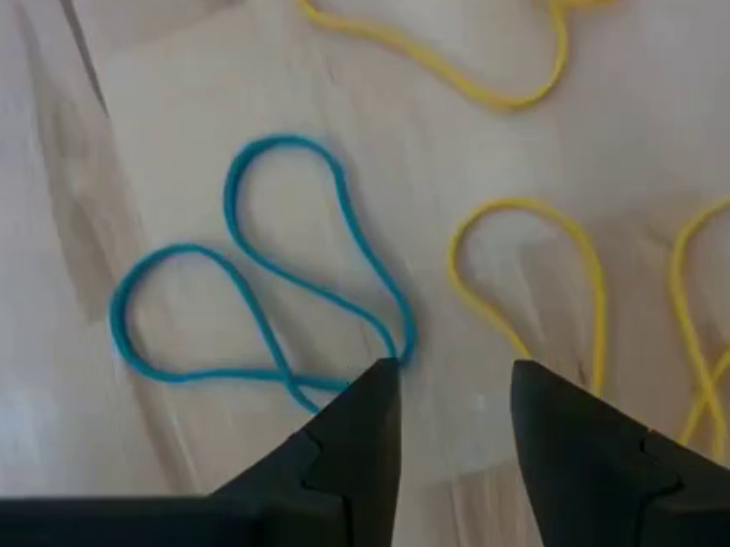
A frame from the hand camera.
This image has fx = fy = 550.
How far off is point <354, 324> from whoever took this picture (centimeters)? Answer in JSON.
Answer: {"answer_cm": 13.4}
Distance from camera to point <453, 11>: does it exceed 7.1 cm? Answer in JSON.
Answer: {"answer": true}
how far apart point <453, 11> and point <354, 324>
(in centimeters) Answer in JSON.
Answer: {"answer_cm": 7.9}
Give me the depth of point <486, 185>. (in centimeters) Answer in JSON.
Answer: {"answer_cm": 12.9}
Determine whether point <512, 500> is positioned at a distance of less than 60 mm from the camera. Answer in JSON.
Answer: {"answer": false}
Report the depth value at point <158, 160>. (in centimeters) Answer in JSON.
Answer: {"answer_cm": 14.4}
